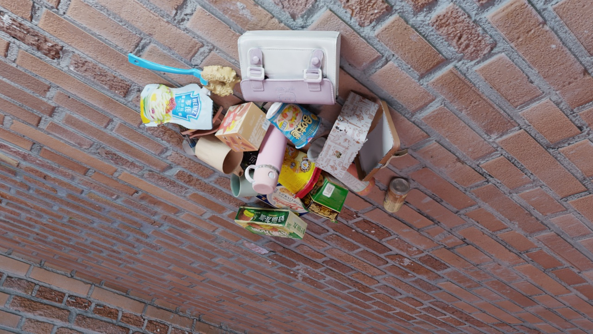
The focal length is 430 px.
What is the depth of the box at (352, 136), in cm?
101.7
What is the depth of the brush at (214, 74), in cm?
97.7
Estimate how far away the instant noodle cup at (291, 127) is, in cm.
103.4
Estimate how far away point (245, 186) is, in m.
1.250
